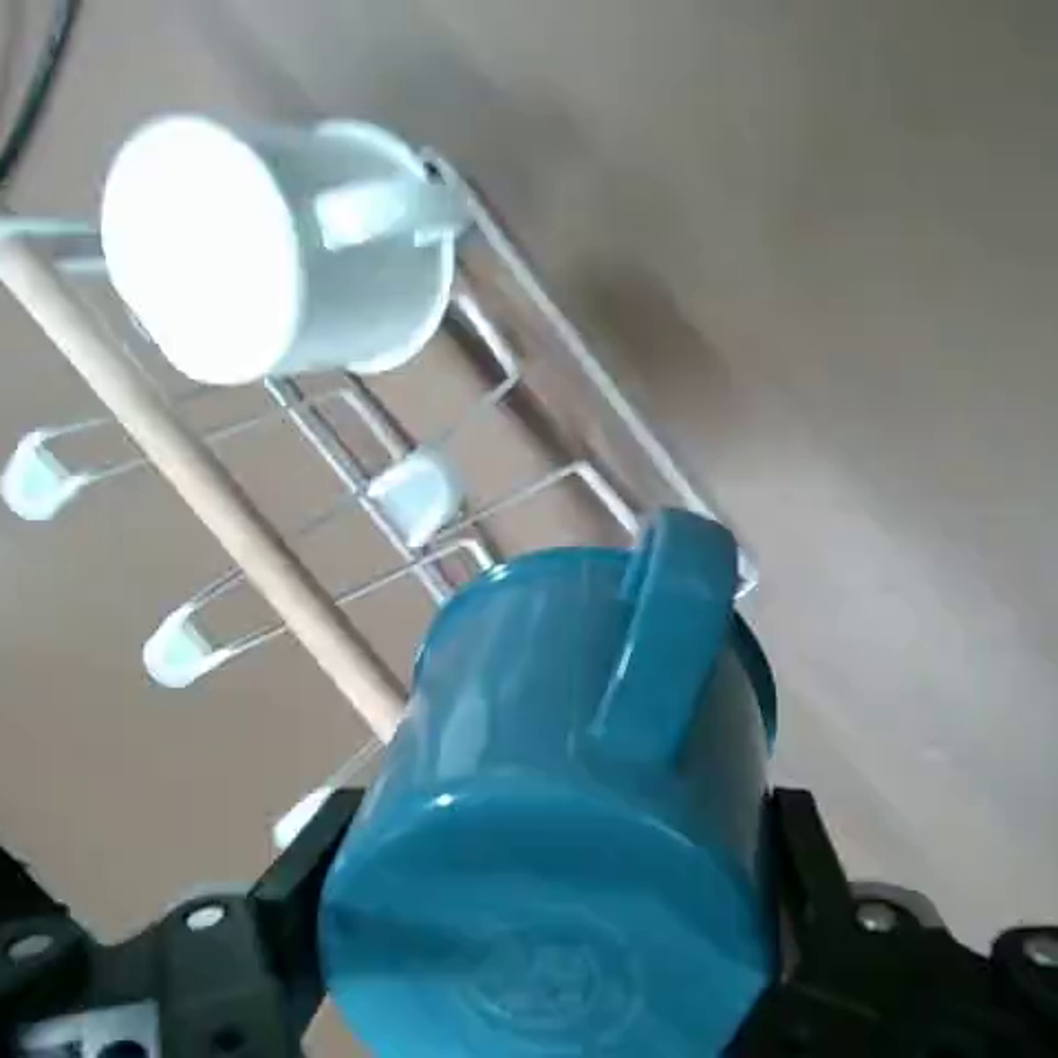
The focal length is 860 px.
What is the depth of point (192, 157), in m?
0.21
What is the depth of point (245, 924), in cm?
10.1
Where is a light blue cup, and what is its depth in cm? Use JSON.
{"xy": [545, 887], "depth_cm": 11.0}
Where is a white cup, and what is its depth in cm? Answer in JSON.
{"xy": [272, 252], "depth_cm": 21.2}
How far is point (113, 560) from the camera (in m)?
0.46
